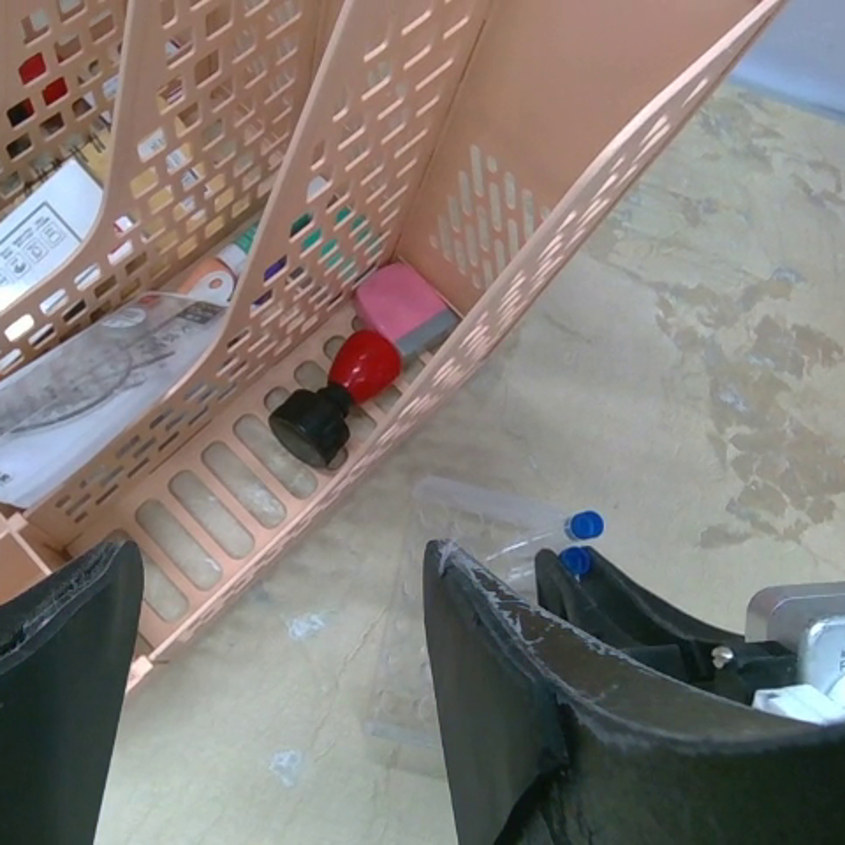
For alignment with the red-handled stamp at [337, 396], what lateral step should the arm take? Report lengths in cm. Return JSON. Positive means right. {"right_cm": 1.7}
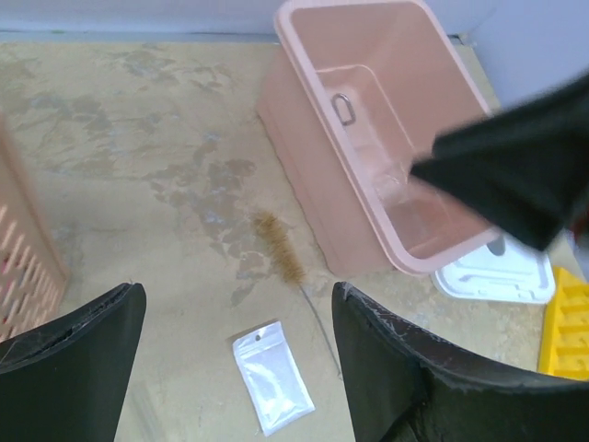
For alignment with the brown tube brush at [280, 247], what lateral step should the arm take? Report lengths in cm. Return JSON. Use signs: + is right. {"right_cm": 3.4}
